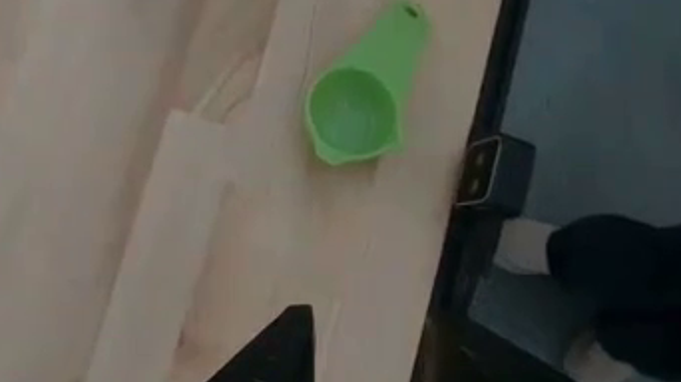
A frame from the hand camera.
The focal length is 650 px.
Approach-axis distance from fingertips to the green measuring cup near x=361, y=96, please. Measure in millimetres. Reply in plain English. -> Looking down the gripper's axis, the fingertips are behind the green measuring cup near x=361, y=96 by 318 mm.
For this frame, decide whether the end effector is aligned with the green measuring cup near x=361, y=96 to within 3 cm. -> yes
